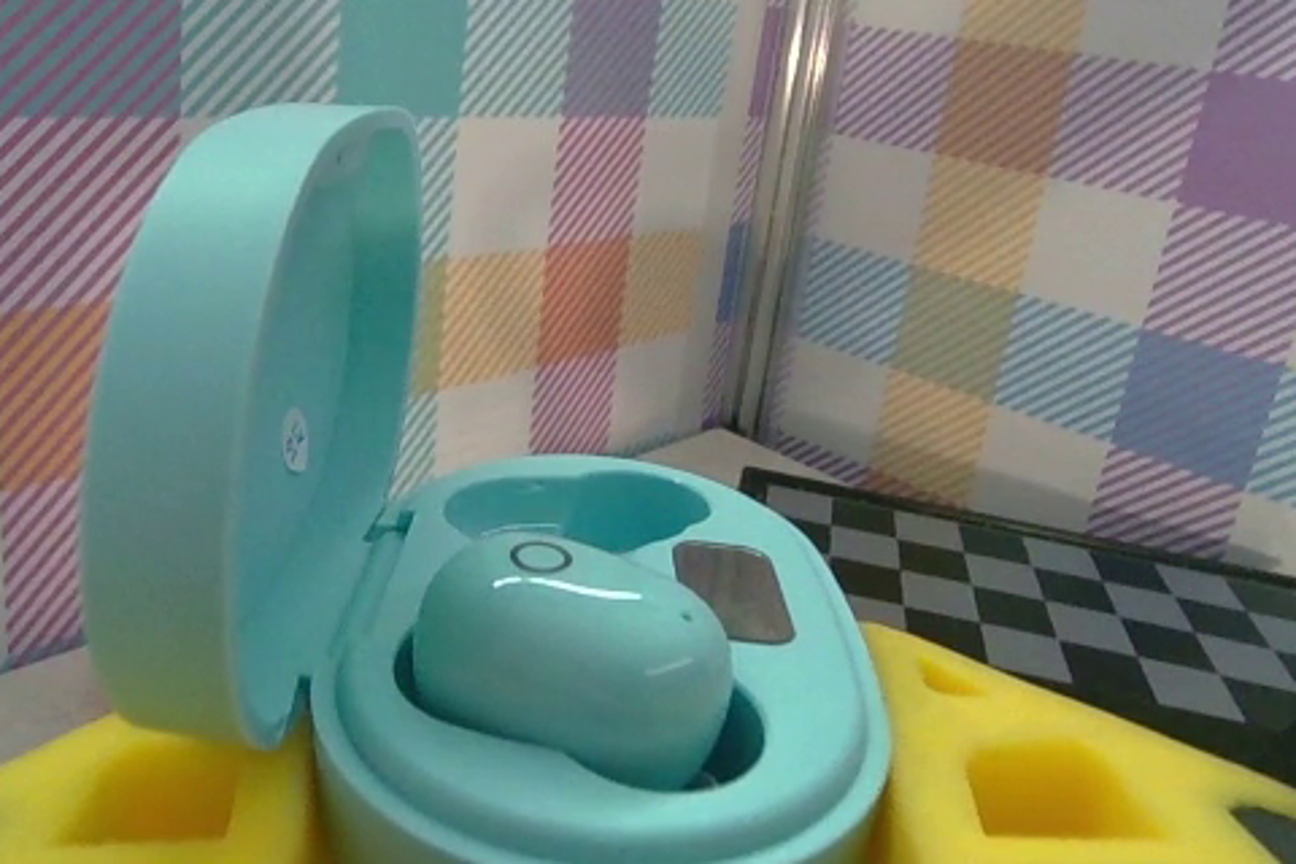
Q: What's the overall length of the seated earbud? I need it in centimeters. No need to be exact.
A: 2 cm
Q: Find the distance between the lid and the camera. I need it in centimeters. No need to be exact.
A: 5 cm
